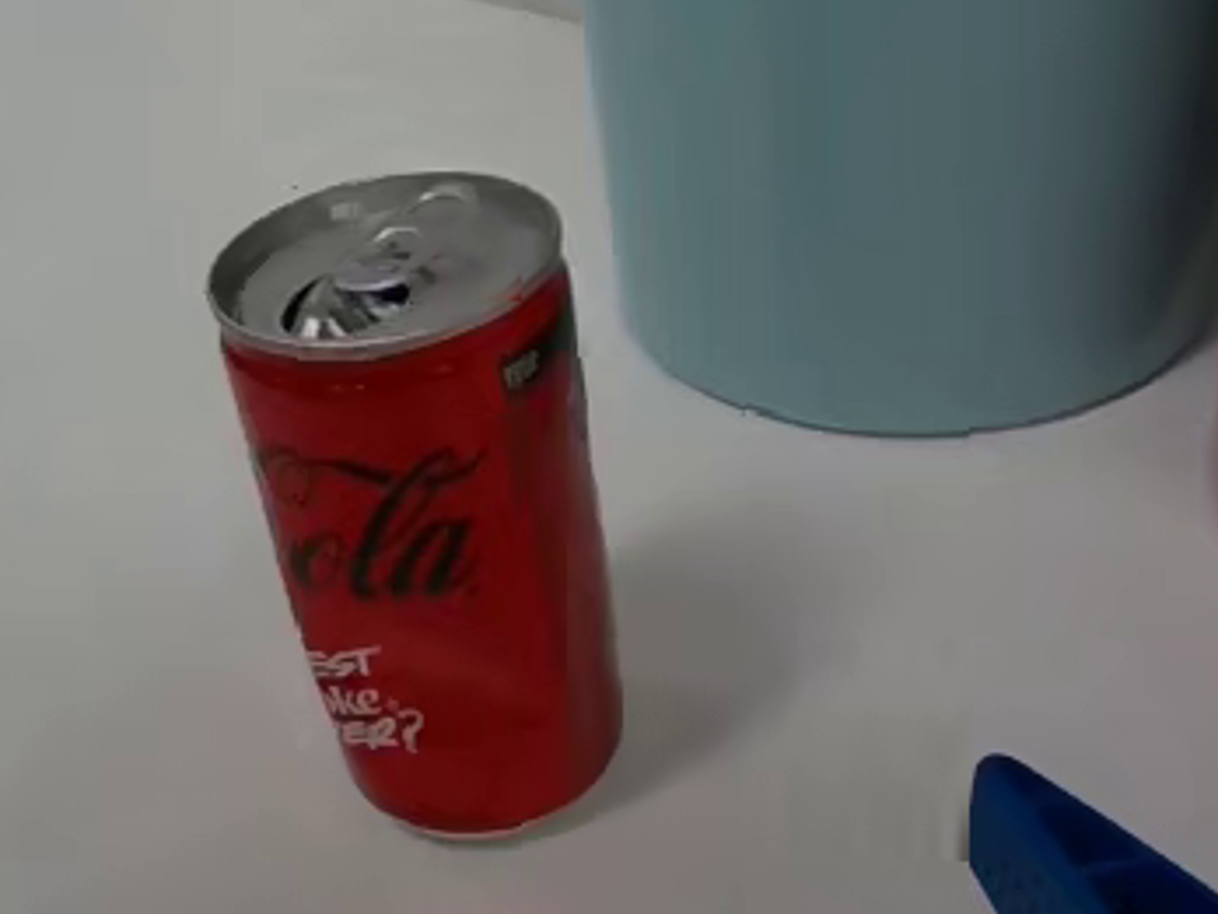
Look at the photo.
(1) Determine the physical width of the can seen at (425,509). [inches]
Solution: About 1.9 in.
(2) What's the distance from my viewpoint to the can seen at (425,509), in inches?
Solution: About 7.6 in.
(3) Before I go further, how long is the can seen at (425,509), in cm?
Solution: About 11.0 cm.
